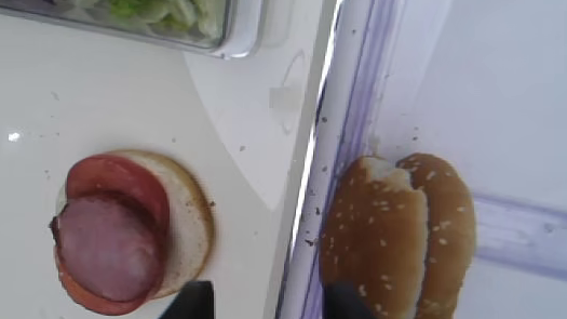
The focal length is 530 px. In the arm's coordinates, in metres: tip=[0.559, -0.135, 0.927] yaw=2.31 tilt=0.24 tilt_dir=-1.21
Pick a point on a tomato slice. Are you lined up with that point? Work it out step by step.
Tomato slice: pixel (97, 173)
Going straight down, the gripper lands at: (336, 142)
Gap right in the picture: about -0.117 m
Gap up in the picture: about -0.016 m
Picture right, in the arm's axes = (cos(yaw), sin(yaw)) = (cos(2.31), sin(2.31)) = (-0.674, 0.739)
Picture up, in the arm's axes = (-sin(yaw), cos(yaw)) = (-0.739, -0.674)
Move = gap right * picture right + gap up * picture up = -0.117 * (-0.674, 0.739) + (-0.016) * (-0.739, -0.674) = (0.091, -0.076) m
Goal = tip + move = (0.559, -0.135) + (0.091, -0.076) = (0.650, -0.211) m
Distance to move = sqrt(0.091^2 + (-0.076)^2) = 0.119 m
Lined up (within 0.02 m)? 0.119 >= 0.02, so no
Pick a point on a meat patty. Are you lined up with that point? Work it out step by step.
Meat patty: pixel (109, 243)
Going straight down, the gripper lands at: (336, 142)
Gap right in the picture: about -0.109 m
Gap up in the picture: about -0.050 m
Picture right, in the arm's axes = (cos(yaw), sin(yaw)) = (cos(2.31), sin(2.31)) = (-0.674, 0.739)
Picture up, in the arm's axes = (-sin(yaw), cos(yaw)) = (-0.739, -0.674)
Move = gap right * picture right + gap up * picture up = -0.109 * (-0.674, 0.739) + (-0.050) * (-0.739, -0.674) = (0.110, -0.047) m
Goal = tip + move = (0.559, -0.135) + (0.110, -0.047) = (0.669, -0.182) m
Distance to move = sqrt(0.110^2 + (-0.047)^2) = 0.120 m
Lined up (within 0.02 m)? 0.120 >= 0.02, so no
